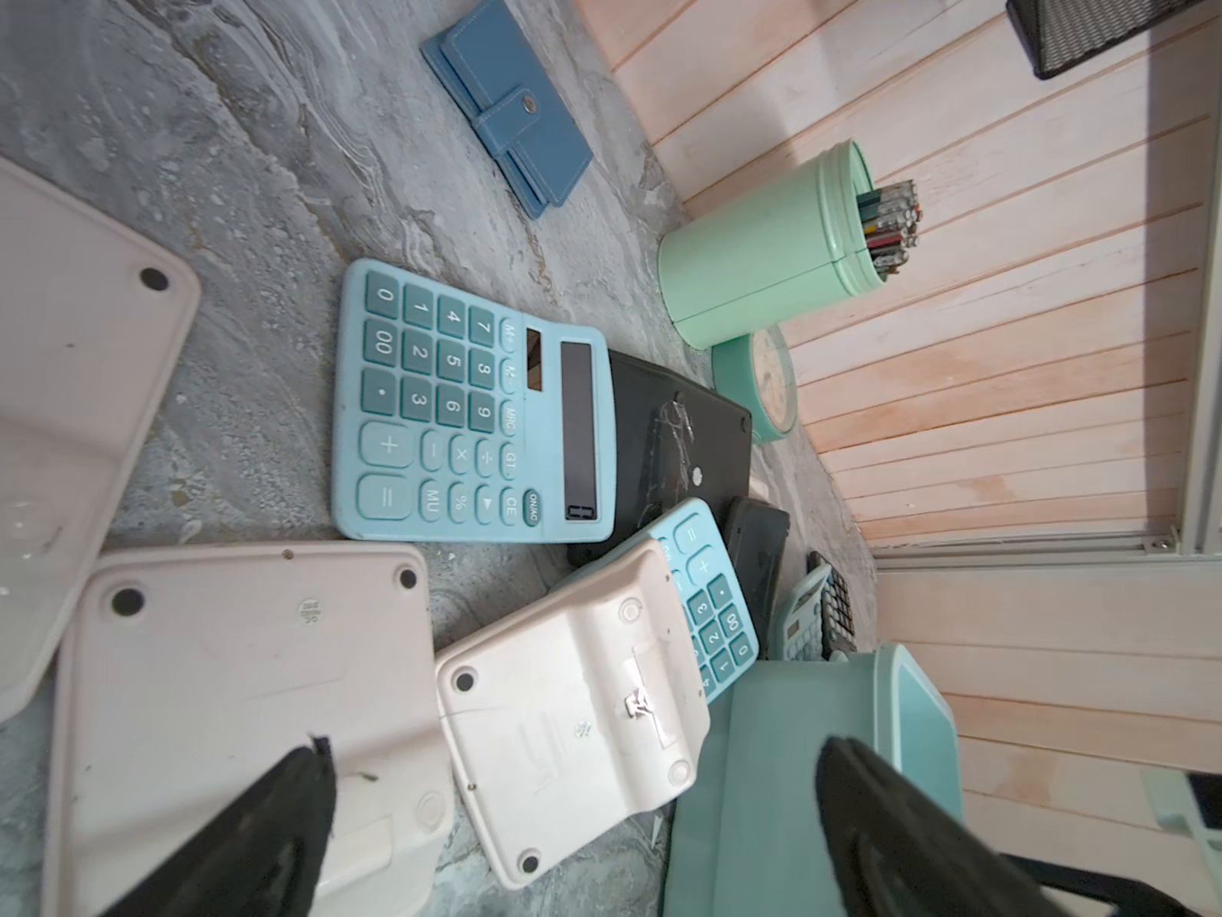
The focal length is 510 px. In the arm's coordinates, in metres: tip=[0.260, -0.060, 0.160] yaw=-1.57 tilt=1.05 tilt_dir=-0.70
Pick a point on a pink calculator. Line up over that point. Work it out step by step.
Pink calculator: pixel (544, 690)
Spot straight below the gripper: (294, 690)
Gap right in the image ≈ 0.105 m
Gap up in the image ≈ -0.008 m
Image right, in the arm's axes = (cos(yaw), sin(yaw)) = (cos(-1.57), sin(-1.57)) = (0.001, -1.000)
Image up, in the arm's axes = (-sin(yaw), cos(yaw)) = (1.000, 0.001)
Move = gap right × image right + gap up × image up = 0.105 × (0.001, -1.000) + (-0.008) × (1.000, 0.001) = (-0.008, -0.105) m
Goal = tip + move = (0.260, -0.060) + (-0.008, -0.105) = (0.252, -0.165) m
Length of the move = √((-0.008)² + (-0.105)²) = 0.105 m
Lined up to begin with (within 0.02 m)? 0.105 ≥ 0.02, so no
